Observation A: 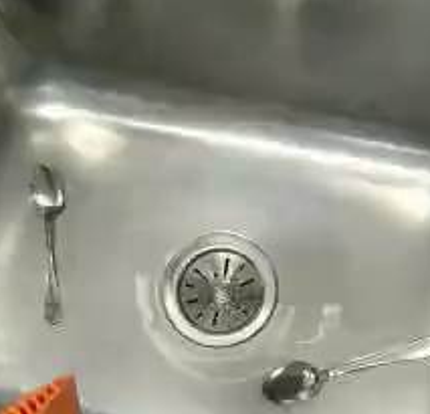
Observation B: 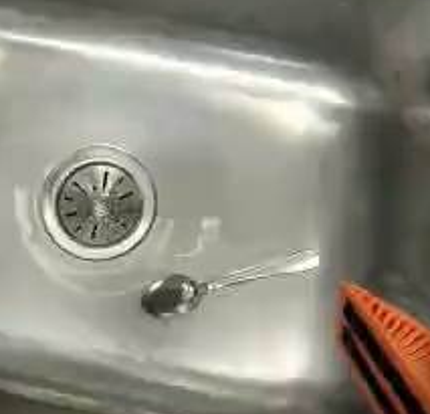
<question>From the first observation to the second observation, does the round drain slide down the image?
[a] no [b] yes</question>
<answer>a</answer>
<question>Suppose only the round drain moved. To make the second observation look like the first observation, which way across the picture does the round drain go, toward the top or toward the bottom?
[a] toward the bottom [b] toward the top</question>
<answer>a</answer>
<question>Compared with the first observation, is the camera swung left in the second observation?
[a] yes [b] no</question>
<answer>b</answer>
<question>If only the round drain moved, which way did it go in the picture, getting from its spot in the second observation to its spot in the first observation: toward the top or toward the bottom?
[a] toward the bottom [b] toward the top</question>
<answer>a</answer>
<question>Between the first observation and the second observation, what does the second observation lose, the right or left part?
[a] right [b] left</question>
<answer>b</answer>
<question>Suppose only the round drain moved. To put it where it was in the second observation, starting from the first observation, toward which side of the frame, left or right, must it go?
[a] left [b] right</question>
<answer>a</answer>
